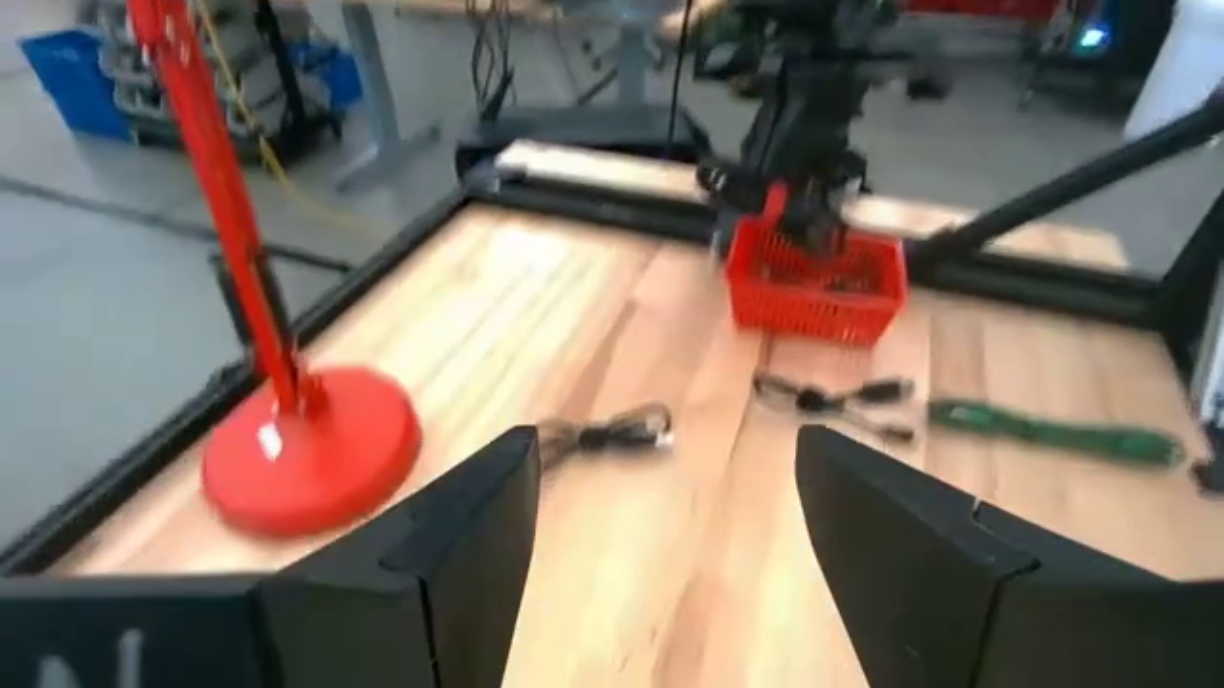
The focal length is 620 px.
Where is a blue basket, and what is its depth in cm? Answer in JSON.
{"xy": [62, 54], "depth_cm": 289.2}
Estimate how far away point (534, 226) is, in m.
0.724
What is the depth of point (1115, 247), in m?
0.661
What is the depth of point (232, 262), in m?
0.365
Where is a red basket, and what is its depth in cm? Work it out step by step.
Position in the image: (830, 297)
Endpoints: (727, 263), (906, 296)
Span in the image = √((906 − 727)² + (296 − 263)²) = 182 px
True span ≈ 15.3 cm
Distance from the camera = focal length × true span / span in the image = 620 × 15.3 / 182 = 52.1 cm
